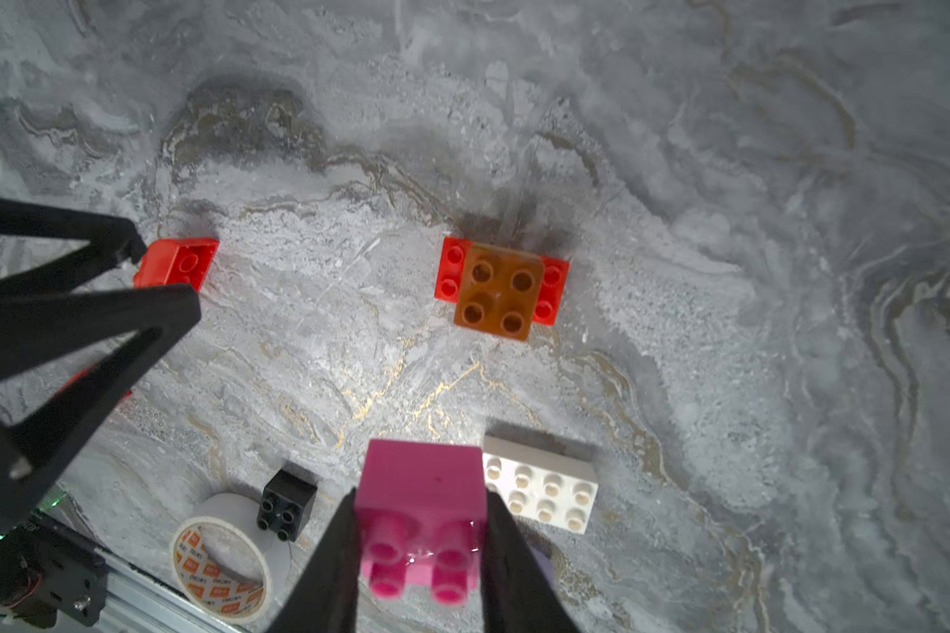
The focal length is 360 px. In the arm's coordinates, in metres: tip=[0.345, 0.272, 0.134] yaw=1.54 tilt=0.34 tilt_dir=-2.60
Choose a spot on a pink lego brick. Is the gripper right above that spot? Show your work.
Pink lego brick: pixel (422, 513)
Where the gripper would land: (427, 515)
Offset right in the image ≈ 0.001 m
Offset up in the image ≈ 0.008 m
Image right, in the arm's axes = (cos(yaw), sin(yaw)) = (cos(1.54), sin(1.54)) = (0.031, 1.000)
Image up, in the arm's axes = (-sin(yaw), cos(yaw)) = (-1.000, 0.031)
Move = offset right · image right + offset up · image up = 0.001 · (0.031, 1.000) + 0.008 · (-1.000, 0.031) = (-0.008, 0.001) m
Target = tip + move = (0.345, 0.272) + (-0.008, 0.001) = (0.337, 0.273) m
Distance to move = √((-0.008)² + 0.001²) = 0.008 m
Lined up (within 0.02 m)? 0.008 < 0.02, so yes
